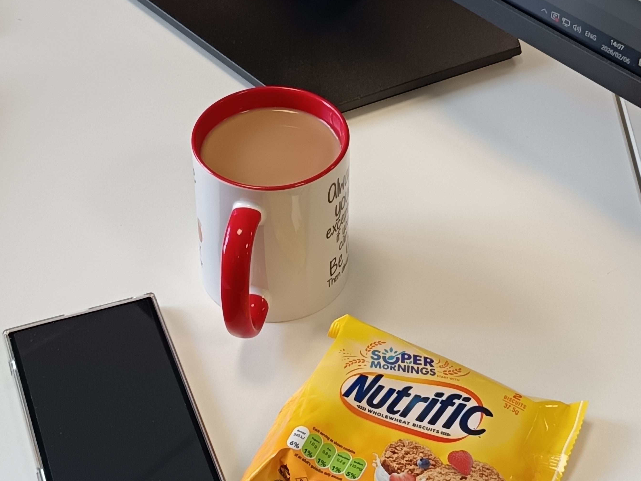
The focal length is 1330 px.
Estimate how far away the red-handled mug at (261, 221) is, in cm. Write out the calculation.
Edge pixels: (254, 87), (254, 336)
Physical size ≈ 13.2 cm
Size in pixels = 336 - 87 = 249 px
Depth = focal length × physical size / size in pixels = 1330 × 13.2 / 249 = 70.5 cm
